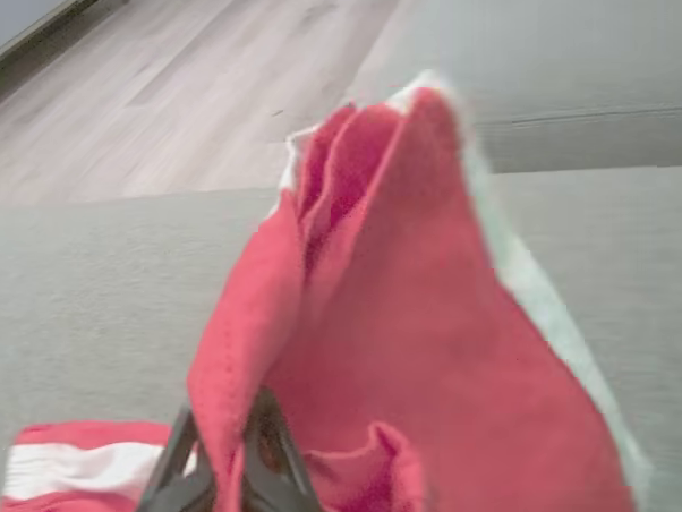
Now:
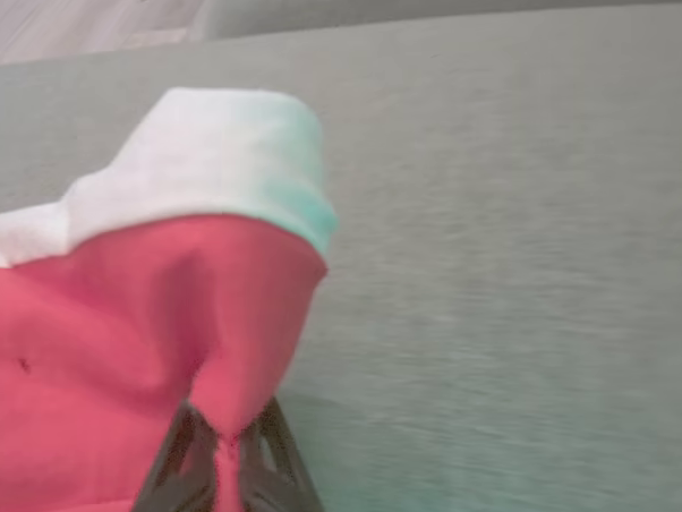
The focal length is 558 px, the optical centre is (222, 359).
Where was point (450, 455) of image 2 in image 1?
out of view
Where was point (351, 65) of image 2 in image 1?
[531, 218]
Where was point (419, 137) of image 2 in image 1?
[610, 295]
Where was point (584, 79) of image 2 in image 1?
out of view
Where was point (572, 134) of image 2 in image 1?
out of view
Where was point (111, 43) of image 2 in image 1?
[245, 152]
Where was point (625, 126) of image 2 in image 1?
out of view
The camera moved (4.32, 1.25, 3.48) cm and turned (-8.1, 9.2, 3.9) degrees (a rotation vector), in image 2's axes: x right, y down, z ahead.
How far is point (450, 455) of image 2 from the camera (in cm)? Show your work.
In image 1: out of view, so can't triangulate
Depth ≈ 13.2 cm
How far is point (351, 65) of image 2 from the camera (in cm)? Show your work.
In image 1: (531, 218)
Lens distortion: small
With the camera's turn undone = (531, 218) rotated by (8.1, -9.2, -3.9) degrees = (422, 126)
Shift in x = 422 − 351 = 71 px
Pixels from centre = 422 − 222 = 200 px
Depth = (focal length × move right − pixels from centre × move ahead) ÷ shift = (558 × 4.32 − 200 × 3.48) ÷ 71 = (2410.56 − 696) ÷ 71 = 1714.56 ÷ 71 = 24.1 cm
